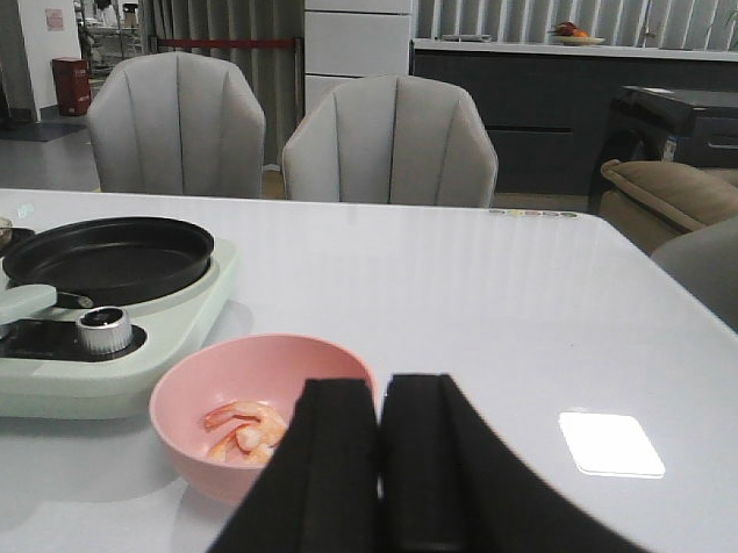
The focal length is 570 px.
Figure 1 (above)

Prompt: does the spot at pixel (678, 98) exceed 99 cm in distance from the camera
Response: Yes.

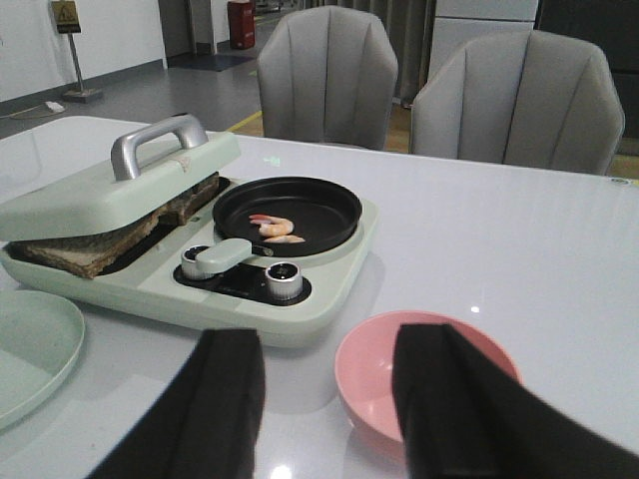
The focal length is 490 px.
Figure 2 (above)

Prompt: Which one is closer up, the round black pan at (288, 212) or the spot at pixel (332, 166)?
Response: The round black pan at (288, 212).

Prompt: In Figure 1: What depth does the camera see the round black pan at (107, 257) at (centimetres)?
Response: Approx. 53 cm.

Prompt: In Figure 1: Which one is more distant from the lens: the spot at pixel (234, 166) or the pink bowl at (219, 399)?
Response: The spot at pixel (234, 166).

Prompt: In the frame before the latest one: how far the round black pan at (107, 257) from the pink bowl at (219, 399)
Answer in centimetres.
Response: Approx. 23 cm.

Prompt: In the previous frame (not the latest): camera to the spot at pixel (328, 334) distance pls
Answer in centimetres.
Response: Approx. 53 cm.

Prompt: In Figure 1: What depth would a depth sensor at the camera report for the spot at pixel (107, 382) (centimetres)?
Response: Approx. 36 cm.

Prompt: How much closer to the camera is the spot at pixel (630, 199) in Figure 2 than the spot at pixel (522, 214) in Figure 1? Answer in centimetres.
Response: 13 cm.

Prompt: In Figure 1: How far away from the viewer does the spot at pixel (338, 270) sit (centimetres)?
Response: Approx. 66 cm.

